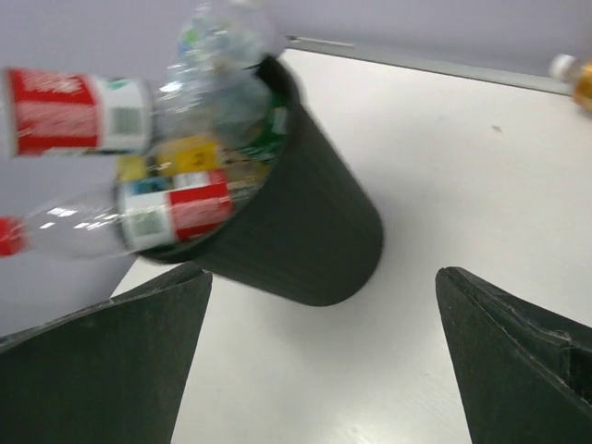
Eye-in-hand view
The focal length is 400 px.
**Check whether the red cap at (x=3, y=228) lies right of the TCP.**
no

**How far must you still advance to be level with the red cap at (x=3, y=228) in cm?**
Around 11.0 cm to go.

